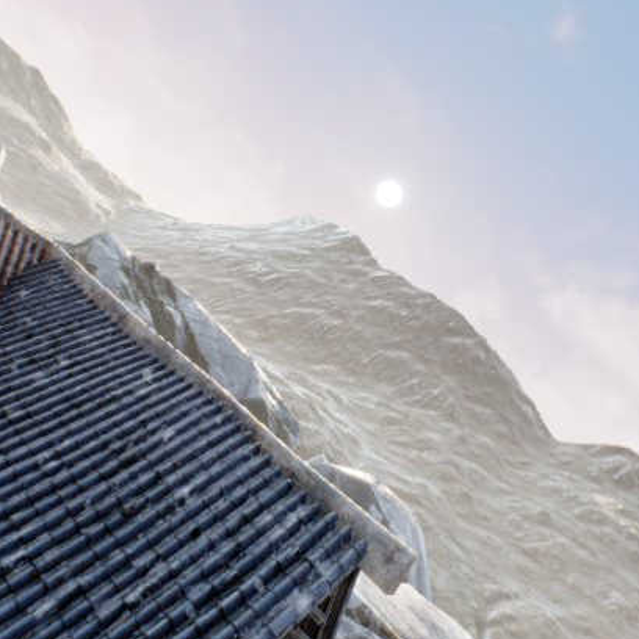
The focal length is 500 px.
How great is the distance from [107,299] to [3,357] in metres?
1.60

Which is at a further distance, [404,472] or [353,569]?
[404,472]

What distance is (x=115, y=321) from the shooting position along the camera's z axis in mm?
7272

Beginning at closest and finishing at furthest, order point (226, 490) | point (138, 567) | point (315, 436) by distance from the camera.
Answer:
point (138, 567) → point (226, 490) → point (315, 436)

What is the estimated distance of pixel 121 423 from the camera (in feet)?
18.7

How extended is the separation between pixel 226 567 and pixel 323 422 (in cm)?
4736

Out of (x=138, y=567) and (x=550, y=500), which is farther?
(x=550, y=500)

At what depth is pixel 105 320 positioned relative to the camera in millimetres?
7330

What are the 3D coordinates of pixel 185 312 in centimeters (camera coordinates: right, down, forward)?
(-654, -40, 2462)

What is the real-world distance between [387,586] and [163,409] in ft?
9.90

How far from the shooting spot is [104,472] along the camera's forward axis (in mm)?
5121

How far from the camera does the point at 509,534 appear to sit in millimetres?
59042

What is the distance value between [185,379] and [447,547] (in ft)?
149

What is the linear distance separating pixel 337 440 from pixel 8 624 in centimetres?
4838

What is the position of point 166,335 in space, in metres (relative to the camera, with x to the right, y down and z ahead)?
(-7.00, 0.70, 23.21)

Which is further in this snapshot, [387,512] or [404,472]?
[404,472]

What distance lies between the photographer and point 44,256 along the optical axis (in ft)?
28.4

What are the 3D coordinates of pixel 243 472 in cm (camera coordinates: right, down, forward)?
(-78, 155, 528)

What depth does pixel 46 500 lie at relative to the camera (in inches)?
190

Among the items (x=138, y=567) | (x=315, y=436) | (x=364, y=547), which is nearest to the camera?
(x=138, y=567)

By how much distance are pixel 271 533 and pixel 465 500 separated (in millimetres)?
60808

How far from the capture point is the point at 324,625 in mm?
5481

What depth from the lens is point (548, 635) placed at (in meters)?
41.3
